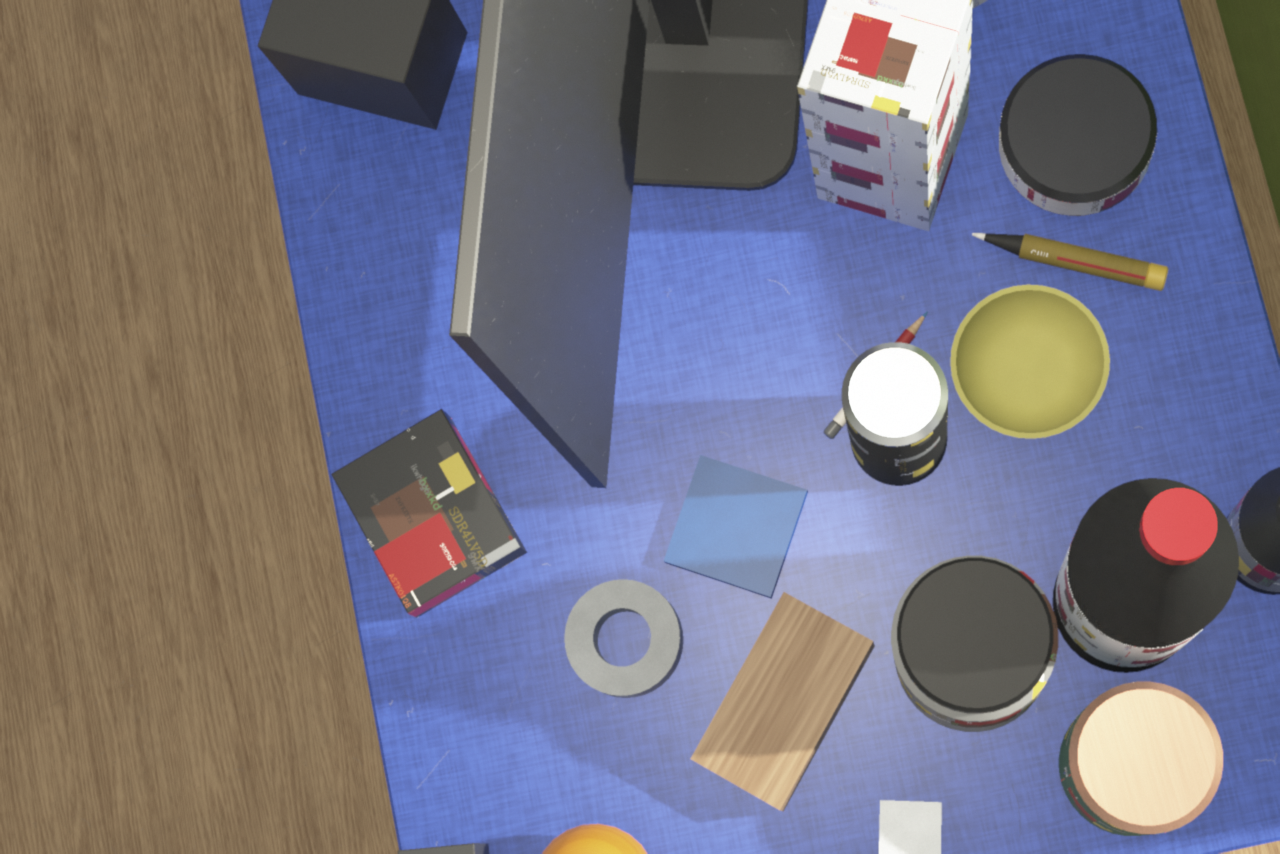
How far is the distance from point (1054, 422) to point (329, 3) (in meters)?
0.460

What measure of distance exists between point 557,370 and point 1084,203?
1.189 feet

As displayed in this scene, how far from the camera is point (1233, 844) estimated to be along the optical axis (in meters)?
1.225

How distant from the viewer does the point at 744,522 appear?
128.0cm

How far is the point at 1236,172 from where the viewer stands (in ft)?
7.311

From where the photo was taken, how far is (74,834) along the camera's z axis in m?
2.254

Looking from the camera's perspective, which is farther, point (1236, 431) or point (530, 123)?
point (1236, 431)

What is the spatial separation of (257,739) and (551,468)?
1.031 meters

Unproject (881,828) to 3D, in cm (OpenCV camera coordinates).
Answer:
(12.6, 20.9, 121.1)

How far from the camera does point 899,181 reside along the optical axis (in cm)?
122.7

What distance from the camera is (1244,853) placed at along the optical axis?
2.114 meters

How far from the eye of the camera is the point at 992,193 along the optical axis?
130.5 centimetres

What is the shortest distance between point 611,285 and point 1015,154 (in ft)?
0.798

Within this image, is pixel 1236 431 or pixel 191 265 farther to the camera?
pixel 191 265

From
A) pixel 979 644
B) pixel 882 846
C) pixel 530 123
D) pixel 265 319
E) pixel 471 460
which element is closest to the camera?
pixel 530 123

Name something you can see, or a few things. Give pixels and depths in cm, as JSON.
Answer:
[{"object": "box", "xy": [428, 513], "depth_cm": 128.6}]

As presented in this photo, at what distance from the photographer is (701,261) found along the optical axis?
51.94 inches

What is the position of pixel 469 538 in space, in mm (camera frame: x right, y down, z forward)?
(-94, 61, 1280)
